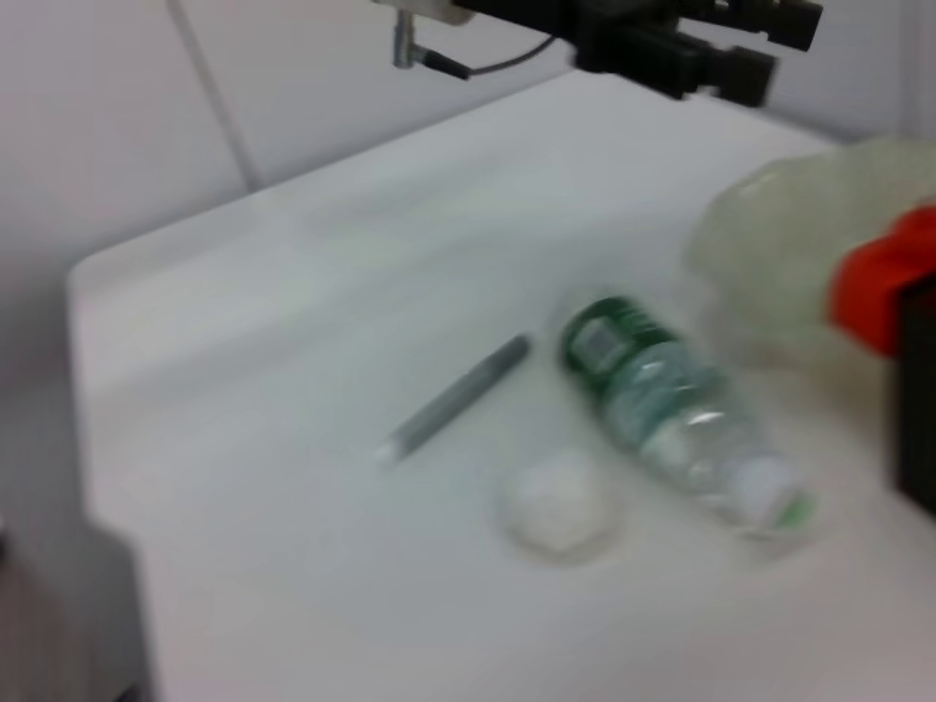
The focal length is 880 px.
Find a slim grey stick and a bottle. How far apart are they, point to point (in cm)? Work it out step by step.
Slim grey stick: pixel (440, 413), depth ≈ 51.1 cm
Bottle: pixel (667, 405), depth ≈ 41.7 cm
Difference across the image ≈ 11.1 cm
Depth difference = 51.1 − 41.7 = 9.4 cm
Total distance = √(difference across the image² + depth difference²) = √(11.1² + 9.4²) = 14.5 cm
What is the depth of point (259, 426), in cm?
55.8
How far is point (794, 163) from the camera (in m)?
0.560
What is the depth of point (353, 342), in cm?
61.4
